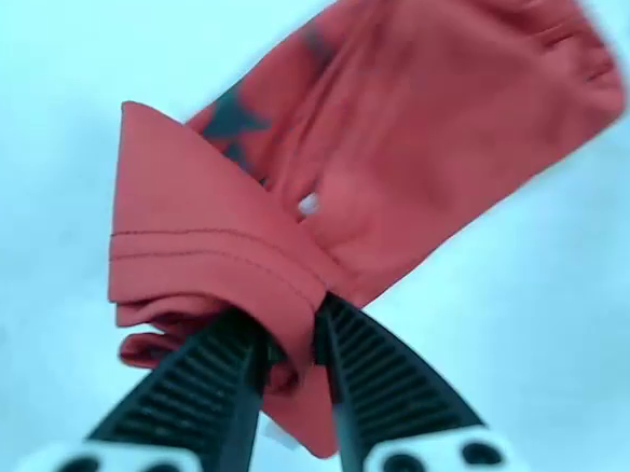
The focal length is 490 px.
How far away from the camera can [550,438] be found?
25.6 centimetres

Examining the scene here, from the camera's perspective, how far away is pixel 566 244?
23.2 centimetres

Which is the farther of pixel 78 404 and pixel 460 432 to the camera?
pixel 78 404

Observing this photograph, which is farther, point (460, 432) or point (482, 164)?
point (482, 164)

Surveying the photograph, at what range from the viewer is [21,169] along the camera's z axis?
0.24 metres

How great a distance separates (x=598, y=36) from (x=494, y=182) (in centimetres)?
7.2

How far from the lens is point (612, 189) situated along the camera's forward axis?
0.22 metres

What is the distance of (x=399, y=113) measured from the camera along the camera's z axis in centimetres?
20.7

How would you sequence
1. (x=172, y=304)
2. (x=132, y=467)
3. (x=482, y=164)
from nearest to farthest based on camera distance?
1. (x=132, y=467)
2. (x=172, y=304)
3. (x=482, y=164)

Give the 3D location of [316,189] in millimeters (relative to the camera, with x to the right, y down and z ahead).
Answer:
(1, -21, 213)

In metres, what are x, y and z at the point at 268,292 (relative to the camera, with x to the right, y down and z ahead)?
(-0.012, 0.014, 0.122)

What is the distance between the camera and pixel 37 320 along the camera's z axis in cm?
26.5

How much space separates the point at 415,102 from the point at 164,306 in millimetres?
138

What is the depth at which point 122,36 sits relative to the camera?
22.4 centimetres

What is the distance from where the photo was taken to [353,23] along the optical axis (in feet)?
0.66

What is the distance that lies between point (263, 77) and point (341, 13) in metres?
0.04

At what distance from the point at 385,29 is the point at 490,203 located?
87 mm

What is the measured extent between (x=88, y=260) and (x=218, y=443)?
0.20 metres

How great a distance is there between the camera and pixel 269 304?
12.1cm

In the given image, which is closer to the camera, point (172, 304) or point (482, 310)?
point (172, 304)

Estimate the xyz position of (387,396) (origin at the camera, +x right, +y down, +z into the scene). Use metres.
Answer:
(0.013, 0.029, 0.090)

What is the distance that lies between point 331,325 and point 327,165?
4.36 inches

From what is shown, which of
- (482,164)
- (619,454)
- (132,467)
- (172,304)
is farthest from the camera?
(619,454)
